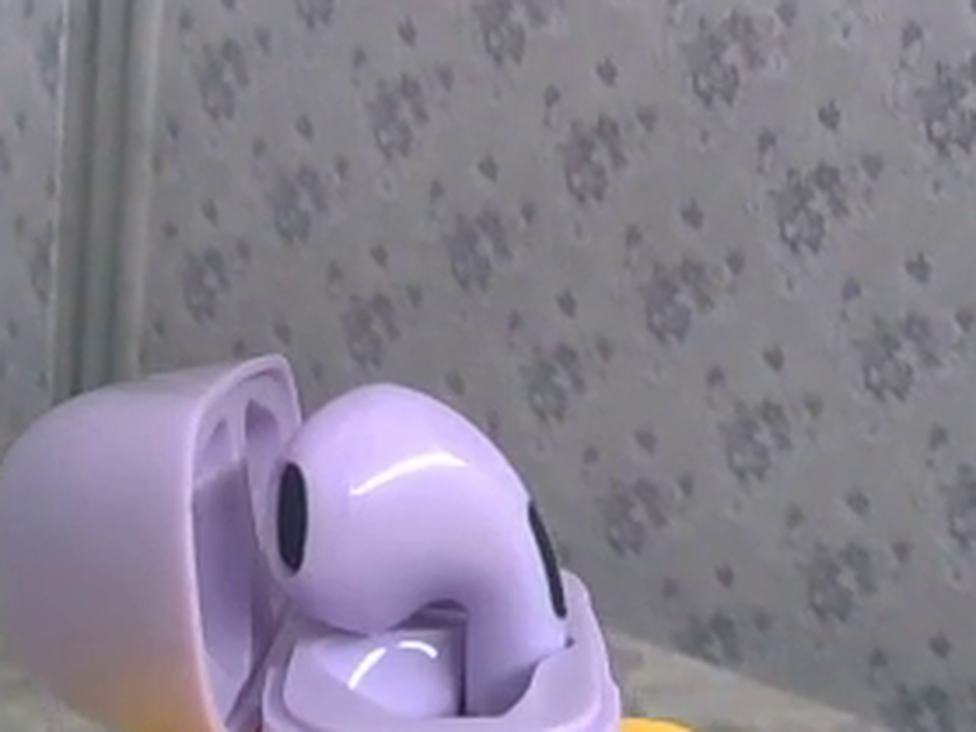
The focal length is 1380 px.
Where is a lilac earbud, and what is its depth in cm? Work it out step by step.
Location: (400, 509)
Endpoints: (287, 455), (564, 625)
Size in the image = √((564 − 287)² + (625 − 455)²) = 325 px
Actual size ≈ 1.9 cm
Distance = focal length × actual size ÷ size in the image = 1380 × 1.9 ÷ 325 = 8.1 cm
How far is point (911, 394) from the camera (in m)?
0.692
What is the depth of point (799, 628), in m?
0.749
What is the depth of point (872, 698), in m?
0.740
